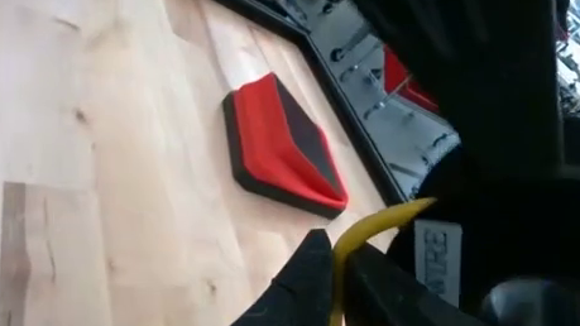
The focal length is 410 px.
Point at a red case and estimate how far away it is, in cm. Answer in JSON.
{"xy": [282, 145], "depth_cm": 30.7}
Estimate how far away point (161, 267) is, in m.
0.224
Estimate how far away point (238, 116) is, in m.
0.326
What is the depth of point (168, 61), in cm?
35.9
